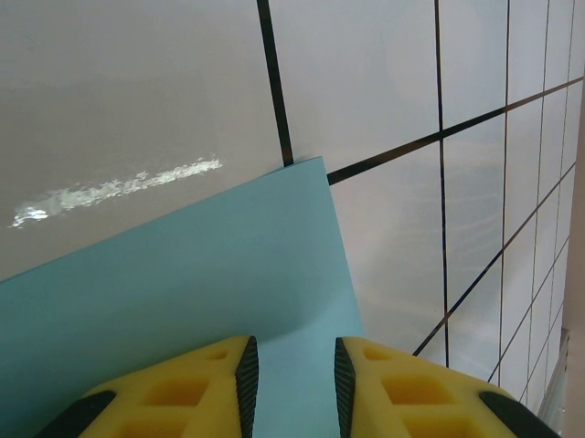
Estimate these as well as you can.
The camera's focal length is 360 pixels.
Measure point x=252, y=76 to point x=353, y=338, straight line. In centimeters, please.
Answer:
About 6.9cm.
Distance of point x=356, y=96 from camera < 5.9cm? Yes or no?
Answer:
No.
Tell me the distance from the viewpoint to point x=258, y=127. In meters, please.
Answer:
About 0.092m.
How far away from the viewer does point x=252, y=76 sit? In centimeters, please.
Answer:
About 8.9cm.
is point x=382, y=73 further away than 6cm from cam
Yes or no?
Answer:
Yes.
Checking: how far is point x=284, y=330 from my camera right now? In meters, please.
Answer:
About 0.108m.
